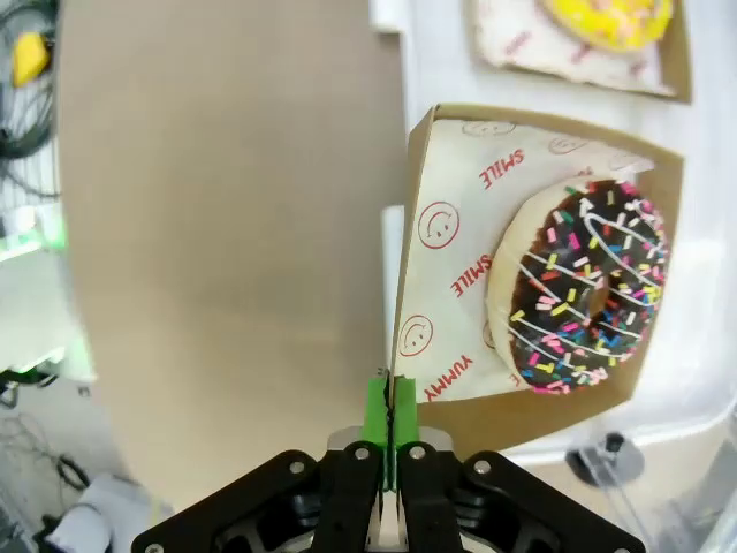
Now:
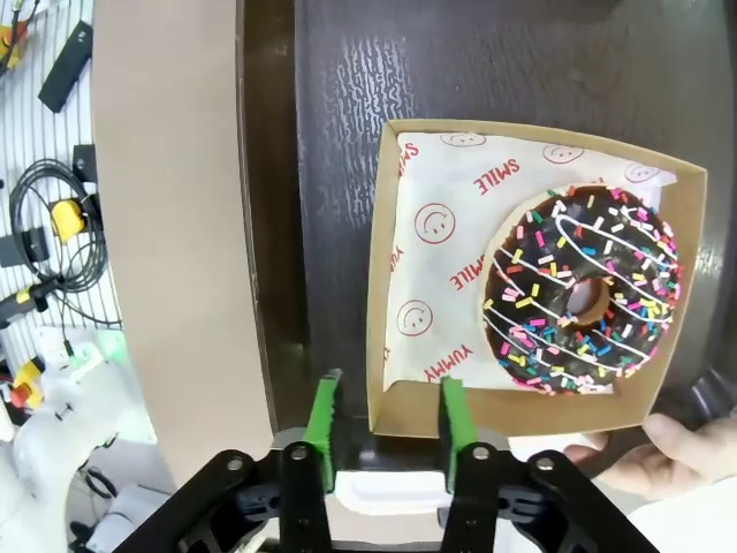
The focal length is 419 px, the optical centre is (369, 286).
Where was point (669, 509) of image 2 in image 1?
out of view
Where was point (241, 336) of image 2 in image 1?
[236, 104]
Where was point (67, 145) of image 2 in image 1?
out of view
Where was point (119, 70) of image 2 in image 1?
out of view
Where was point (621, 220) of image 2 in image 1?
moved
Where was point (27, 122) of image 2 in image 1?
out of view
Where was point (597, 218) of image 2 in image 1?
moved
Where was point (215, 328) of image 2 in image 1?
[195, 95]
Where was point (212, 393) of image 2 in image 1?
[172, 227]
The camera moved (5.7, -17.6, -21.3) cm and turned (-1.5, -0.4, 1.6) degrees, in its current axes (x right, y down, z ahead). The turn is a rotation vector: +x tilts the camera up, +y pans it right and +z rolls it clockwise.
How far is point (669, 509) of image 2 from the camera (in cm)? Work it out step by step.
Match in image 1: out of view, so can't triangulate
Depth by eye ≈ 55.4 cm
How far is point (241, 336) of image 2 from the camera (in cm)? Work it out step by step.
Match in image 1: (236, 104)
Lens distortion: too large to triangulate
Depth by eye ≈ 45.1 cm
